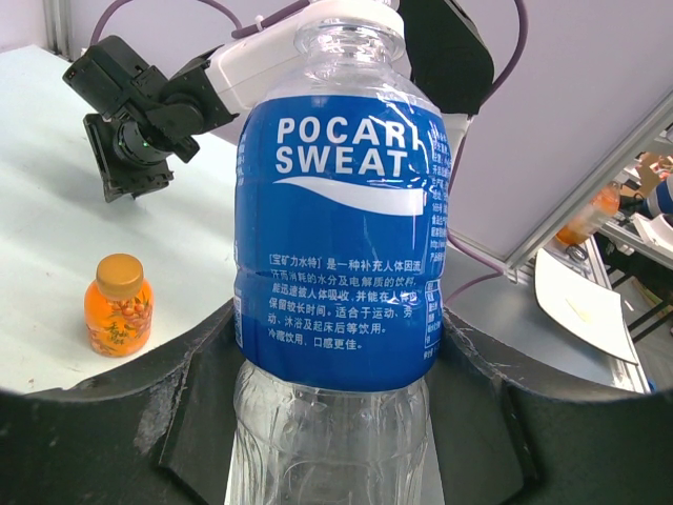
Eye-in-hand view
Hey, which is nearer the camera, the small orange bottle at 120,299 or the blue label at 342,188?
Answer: the blue label
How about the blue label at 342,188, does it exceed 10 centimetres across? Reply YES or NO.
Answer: NO
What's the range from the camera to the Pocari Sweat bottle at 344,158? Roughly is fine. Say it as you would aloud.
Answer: nine centimetres
